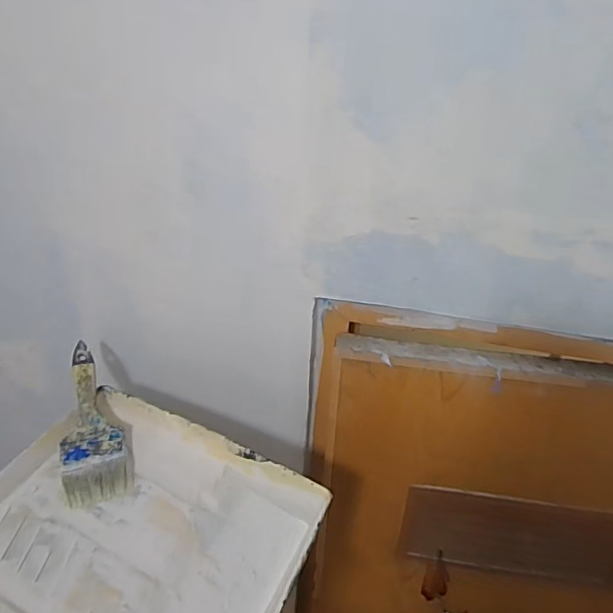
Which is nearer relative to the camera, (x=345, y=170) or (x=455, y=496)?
(x=345, y=170)

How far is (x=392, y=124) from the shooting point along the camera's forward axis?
0.54 meters

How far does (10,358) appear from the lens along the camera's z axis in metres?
0.87

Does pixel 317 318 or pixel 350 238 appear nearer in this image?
pixel 350 238

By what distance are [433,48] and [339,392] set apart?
43.1 cm

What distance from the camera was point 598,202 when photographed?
1.731 feet

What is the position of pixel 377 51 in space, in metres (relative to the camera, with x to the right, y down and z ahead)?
(0.071, -0.255, 0.508)

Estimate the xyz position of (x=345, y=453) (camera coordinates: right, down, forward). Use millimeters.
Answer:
(60, 221, 761)

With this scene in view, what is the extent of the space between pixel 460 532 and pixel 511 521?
0.280 ft

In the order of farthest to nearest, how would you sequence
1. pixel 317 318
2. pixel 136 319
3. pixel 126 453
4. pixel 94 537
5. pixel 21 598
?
pixel 136 319, pixel 317 318, pixel 126 453, pixel 94 537, pixel 21 598

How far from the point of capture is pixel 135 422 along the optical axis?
665 millimetres

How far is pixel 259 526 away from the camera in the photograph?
22.90 inches

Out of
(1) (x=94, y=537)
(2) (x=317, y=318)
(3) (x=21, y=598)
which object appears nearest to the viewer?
(3) (x=21, y=598)

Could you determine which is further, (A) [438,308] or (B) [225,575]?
(A) [438,308]

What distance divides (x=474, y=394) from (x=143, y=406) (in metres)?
0.43

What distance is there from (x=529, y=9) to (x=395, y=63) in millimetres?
125

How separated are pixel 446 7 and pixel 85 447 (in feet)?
2.01

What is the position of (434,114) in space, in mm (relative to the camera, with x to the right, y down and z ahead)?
(132, -197, 522)

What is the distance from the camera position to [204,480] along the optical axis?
619mm

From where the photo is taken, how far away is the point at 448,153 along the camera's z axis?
0.54 meters

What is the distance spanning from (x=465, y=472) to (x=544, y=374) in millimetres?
215

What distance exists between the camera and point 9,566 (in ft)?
1.73

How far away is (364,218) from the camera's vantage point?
0.59m
